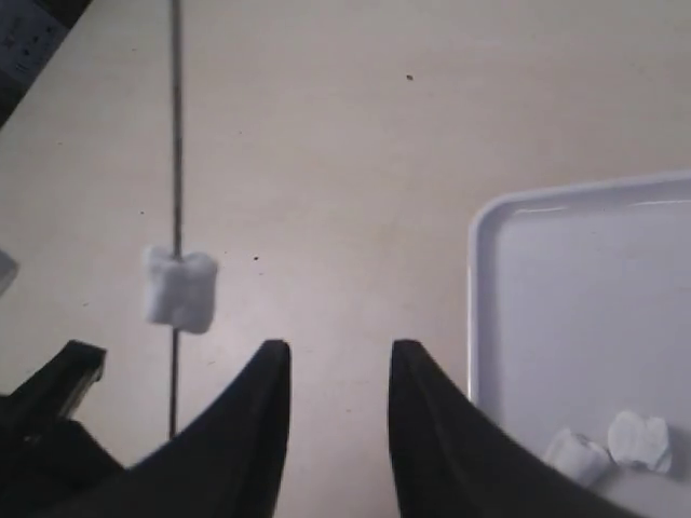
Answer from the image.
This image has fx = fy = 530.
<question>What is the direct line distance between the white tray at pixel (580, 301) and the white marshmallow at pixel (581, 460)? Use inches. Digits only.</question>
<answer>3.5</answer>
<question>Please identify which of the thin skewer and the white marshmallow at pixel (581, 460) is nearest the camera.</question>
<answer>white marshmallow</answer>
